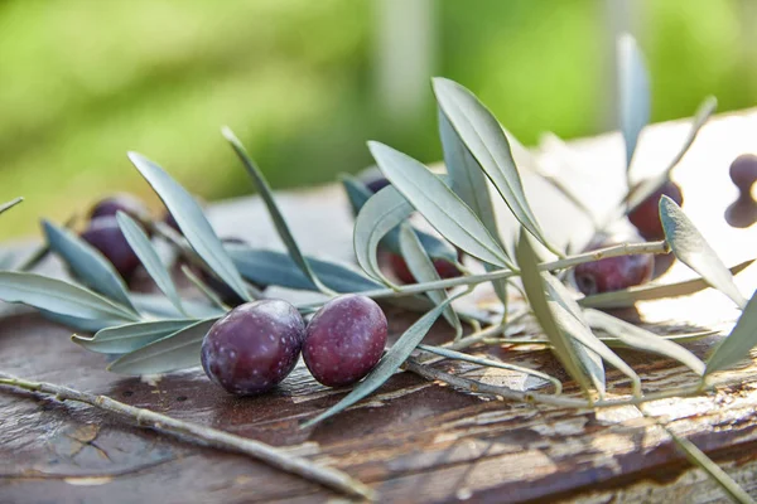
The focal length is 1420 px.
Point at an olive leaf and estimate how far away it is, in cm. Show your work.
Position in the image: (469, 188)
Edge pixels: (439, 110), (505, 304)
Apparent size = √((505 - 439)² + (304 - 110)²) = 205 px
Actual size ≈ 4.7 cm
Distance from the camera = focal length · actual size / apparent size = 1420 · 4.7 / 205 = 32.6 cm
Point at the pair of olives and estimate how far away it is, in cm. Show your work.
Position in the image: (287, 335)
Edge pixels: (201, 355), (386, 332)
Apparent size = √((386 - 201)² + (355 - 332)²) = 186 px
Actual size ≈ 3.9 cm
Distance from the camera = focal length · actual size / apparent size = 1420 · 3.9 / 186 = 29.8 cm
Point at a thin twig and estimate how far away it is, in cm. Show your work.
Position in the image: (536, 396)
Edge pixels: (403, 366), (700, 393)
Apparent size = √((700 - 403)² + (393 - 366)²) = 298 px
Actual size ≈ 6.3 cm
Distance from the camera = focal length · actual size / apparent size = 1420 · 6.3 / 298 = 30.0 cm
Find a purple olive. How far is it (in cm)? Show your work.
Position in the image: (254, 347)
Edge pixels: (208, 377), (299, 314)
Apparent size = √((299 - 208)² + (377 - 314)²) = 111 px
Actual size ≈ 2.3 cm
Distance from the camera = focal length · actual size / apparent size = 1420 · 2.3 / 111 = 29.4 cm
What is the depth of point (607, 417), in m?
0.280
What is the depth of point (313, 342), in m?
0.298
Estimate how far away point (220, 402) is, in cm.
30.3
